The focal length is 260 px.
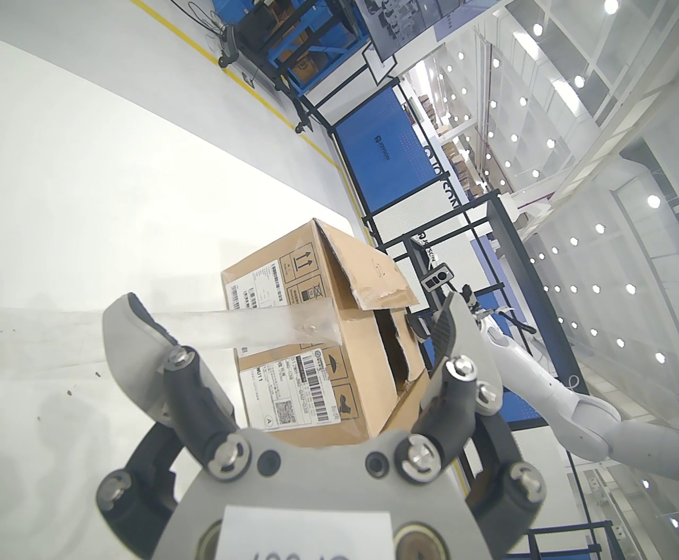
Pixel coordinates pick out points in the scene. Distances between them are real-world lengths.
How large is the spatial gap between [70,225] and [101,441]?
19.3cm

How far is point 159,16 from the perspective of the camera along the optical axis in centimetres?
146.2

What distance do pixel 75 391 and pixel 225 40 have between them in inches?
113.69

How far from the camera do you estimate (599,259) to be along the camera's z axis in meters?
4.30

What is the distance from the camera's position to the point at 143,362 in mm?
82

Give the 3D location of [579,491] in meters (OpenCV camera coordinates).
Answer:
(2.831, 2.291, 2.453)

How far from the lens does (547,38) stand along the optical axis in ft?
9.49

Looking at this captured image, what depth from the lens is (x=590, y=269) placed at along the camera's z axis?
4.40 metres

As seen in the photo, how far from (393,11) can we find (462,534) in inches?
118.98

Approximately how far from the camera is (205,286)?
1.050 ft

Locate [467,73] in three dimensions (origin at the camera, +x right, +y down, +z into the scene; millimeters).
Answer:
(2396, -3525, 3997)

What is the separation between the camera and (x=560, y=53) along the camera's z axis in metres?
2.85

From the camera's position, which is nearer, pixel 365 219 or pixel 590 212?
pixel 365 219

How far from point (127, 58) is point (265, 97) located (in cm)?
136.7

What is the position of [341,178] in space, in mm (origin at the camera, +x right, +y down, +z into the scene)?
(223, -1389, 3317)

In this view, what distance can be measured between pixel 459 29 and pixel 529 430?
183.67 inches

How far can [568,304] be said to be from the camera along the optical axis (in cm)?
464.4

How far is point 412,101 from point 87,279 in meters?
4.11

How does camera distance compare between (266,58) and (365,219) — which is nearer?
(266,58)

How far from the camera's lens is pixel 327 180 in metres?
2.86

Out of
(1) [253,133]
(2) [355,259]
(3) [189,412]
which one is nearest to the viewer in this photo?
(3) [189,412]

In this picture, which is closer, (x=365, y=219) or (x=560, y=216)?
(x=365, y=219)

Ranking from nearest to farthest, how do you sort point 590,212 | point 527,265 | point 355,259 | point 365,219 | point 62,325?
point 62,325 < point 355,259 < point 527,265 < point 365,219 < point 590,212
